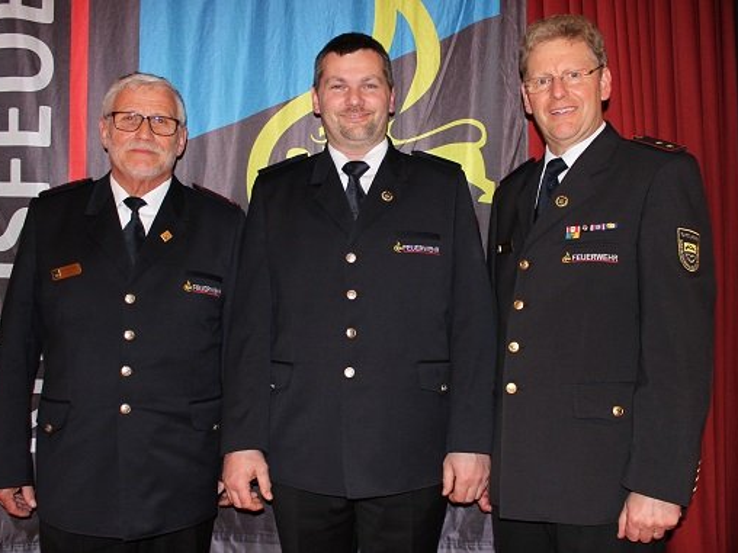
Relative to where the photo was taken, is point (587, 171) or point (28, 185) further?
point (28, 185)

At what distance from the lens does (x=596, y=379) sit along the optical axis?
180 centimetres

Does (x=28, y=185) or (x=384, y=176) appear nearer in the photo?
(x=384, y=176)

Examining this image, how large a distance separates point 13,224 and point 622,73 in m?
2.38

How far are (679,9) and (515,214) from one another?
4.12 feet

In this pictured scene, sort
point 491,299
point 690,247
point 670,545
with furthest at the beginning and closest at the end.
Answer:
point 670,545 → point 491,299 → point 690,247

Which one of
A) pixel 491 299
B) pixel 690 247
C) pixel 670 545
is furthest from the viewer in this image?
pixel 670 545

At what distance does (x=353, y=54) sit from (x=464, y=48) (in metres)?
0.84

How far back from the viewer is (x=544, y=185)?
2.01 meters

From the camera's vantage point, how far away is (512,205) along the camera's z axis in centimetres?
214

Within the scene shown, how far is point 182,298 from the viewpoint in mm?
2158

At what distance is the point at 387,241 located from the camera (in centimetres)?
205

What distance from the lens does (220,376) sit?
223 centimetres

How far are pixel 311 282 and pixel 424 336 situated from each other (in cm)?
34

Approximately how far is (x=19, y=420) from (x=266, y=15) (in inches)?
67.5

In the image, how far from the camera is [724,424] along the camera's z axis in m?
2.73

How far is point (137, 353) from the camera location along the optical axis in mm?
2090

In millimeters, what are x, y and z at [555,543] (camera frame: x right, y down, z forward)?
(472, 676, 1899)

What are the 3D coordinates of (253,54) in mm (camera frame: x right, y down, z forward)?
(-446, -858, 2898)

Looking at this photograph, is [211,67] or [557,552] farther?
[211,67]

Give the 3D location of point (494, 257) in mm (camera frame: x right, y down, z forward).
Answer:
(367, -55, 2191)

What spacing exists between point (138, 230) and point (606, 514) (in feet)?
4.88

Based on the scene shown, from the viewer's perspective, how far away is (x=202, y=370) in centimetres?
217
